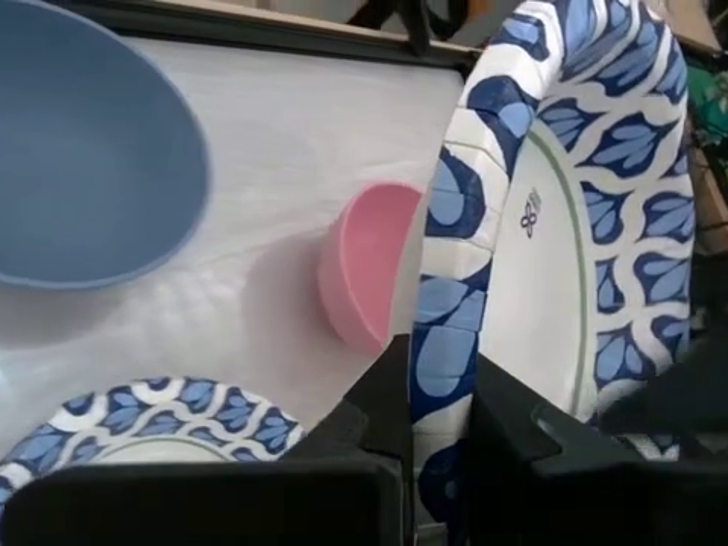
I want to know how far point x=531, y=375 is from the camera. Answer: 6.8 inches
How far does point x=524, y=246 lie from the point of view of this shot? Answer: 6.5 inches
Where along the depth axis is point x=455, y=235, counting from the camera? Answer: 3.1 inches
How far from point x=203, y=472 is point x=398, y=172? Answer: 21.3 inches
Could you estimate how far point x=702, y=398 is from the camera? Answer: 6.9 inches
